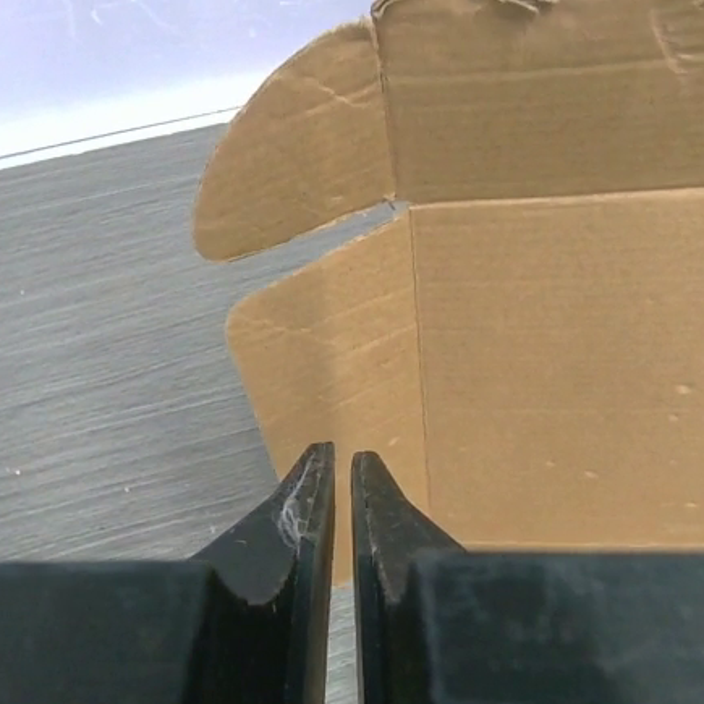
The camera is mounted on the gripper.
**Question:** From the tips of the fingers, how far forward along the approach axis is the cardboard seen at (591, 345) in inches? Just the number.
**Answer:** 2.0

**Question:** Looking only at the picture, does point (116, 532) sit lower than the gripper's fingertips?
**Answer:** yes

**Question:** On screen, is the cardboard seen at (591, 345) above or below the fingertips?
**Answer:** above

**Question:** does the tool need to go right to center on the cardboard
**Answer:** yes

